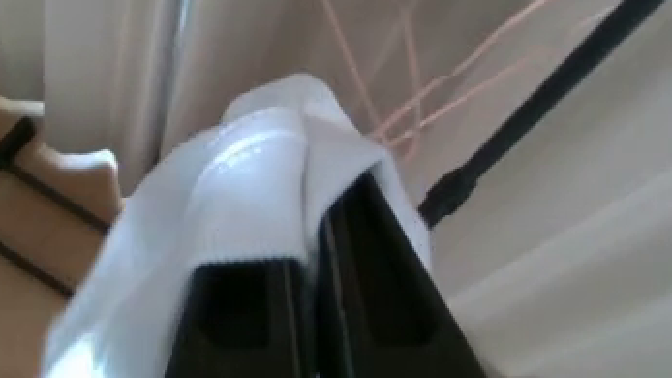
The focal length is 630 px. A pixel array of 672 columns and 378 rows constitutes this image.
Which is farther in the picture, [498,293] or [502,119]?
[498,293]

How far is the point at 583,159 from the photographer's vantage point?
84.1cm

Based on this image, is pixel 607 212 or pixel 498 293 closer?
pixel 607 212

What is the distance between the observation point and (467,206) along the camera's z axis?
1053mm

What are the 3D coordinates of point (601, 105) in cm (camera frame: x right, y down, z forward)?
(30.8, -9.8, 78.9)

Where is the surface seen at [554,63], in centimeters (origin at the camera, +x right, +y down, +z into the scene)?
(23.9, -14.0, 73.5)

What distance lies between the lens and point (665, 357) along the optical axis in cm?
105.1

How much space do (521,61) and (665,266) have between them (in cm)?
37.5

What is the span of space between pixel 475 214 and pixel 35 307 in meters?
0.876

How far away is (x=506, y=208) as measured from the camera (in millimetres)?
978

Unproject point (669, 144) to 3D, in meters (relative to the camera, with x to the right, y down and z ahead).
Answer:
(0.366, -0.050, 0.756)

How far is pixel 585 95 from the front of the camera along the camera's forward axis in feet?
2.632

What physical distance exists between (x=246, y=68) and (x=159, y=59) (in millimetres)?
141

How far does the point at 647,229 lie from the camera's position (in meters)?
0.897

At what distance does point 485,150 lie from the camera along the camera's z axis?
22.40 inches

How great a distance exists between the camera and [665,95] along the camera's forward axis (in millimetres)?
728

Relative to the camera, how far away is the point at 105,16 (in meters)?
1.037

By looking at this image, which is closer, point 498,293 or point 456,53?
point 456,53

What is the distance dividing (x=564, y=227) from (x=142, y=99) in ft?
2.276

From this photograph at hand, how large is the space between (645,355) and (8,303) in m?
1.156

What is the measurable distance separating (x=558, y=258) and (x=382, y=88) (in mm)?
369
